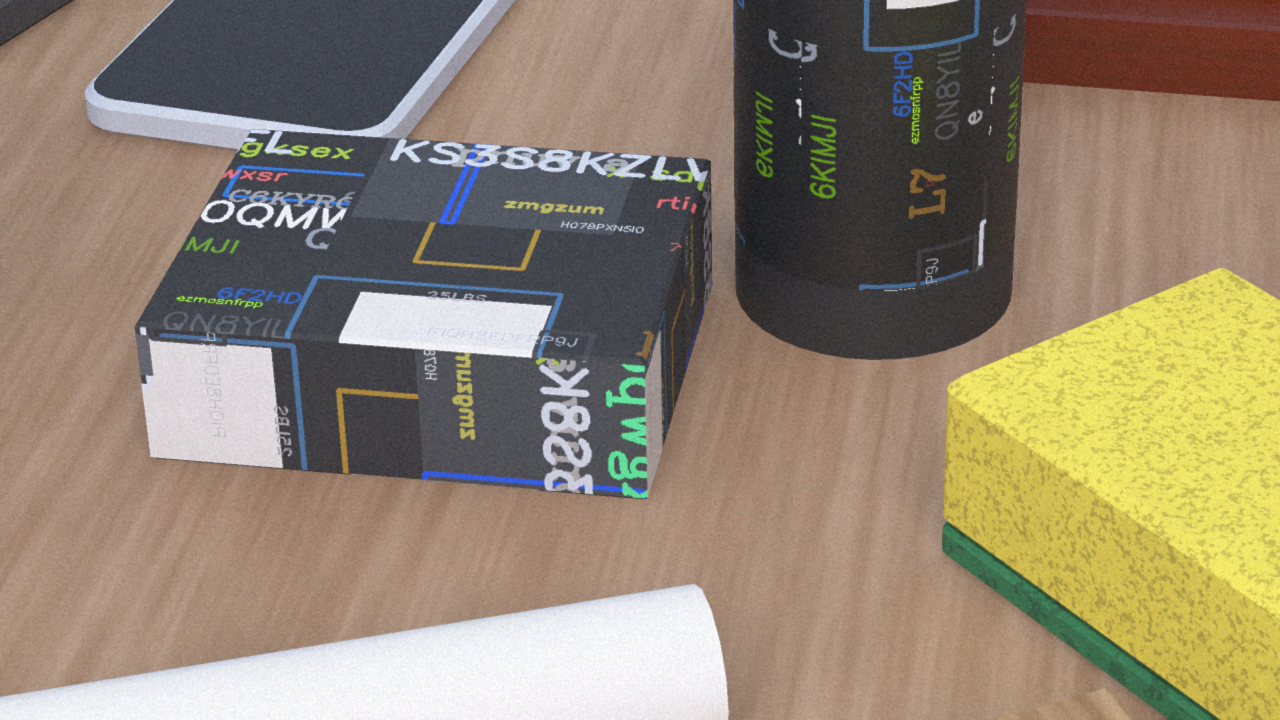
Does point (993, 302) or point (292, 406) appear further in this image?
point (993, 302)

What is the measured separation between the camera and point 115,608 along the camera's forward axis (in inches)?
20.80

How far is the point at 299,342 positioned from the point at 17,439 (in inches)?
2.44

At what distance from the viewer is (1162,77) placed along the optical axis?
2.207 ft

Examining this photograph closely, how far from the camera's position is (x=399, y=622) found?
523mm

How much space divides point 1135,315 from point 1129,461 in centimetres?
4.4

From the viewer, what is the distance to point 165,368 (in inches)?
21.80

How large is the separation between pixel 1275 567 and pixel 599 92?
0.248 metres

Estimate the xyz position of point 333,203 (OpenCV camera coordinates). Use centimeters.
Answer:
(-5.6, -2.9, 58.3)

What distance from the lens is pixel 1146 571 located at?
0.488m

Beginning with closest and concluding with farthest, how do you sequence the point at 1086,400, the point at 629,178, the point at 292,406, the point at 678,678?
the point at 678,678 < the point at 1086,400 < the point at 292,406 < the point at 629,178

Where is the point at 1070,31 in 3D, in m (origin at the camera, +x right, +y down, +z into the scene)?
(0.091, -0.069, 0.671)

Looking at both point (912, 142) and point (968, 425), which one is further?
point (912, 142)

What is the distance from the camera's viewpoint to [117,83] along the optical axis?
26.40 inches

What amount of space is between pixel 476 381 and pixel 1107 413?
0.357 feet

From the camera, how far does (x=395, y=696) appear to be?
18.50 inches

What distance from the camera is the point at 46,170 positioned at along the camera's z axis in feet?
2.153
